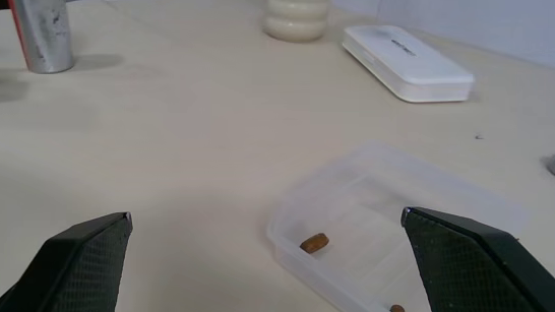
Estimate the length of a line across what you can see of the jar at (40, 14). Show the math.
Actual size ≈ 5.4 cm
Edges: (14, 22), (66, 7)
Size in pixels = √((66 − 14)² + (22 − 7)²) = 54 px
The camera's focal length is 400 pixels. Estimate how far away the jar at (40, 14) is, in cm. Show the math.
Distance = focal length × actual size ÷ size in pixels = 400 × 5.4 ÷ 54 = 40.0 cm
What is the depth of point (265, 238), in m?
0.254
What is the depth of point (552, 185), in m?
0.312
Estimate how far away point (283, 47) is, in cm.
56.5
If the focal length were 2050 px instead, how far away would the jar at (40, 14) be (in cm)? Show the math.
Distance = focal length × actual size ÷ size in pixels = 2050 × 5.4 ÷ 54 = 205.0 cm
